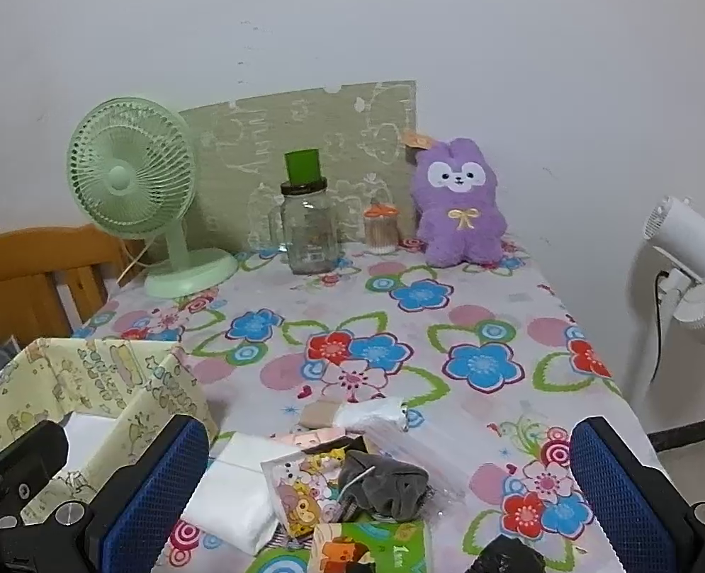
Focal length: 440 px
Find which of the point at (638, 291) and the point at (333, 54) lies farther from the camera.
point at (638, 291)
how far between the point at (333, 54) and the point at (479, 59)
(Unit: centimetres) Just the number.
24.8
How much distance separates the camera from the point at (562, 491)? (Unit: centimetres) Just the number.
26.2
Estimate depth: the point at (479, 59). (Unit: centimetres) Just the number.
65.0
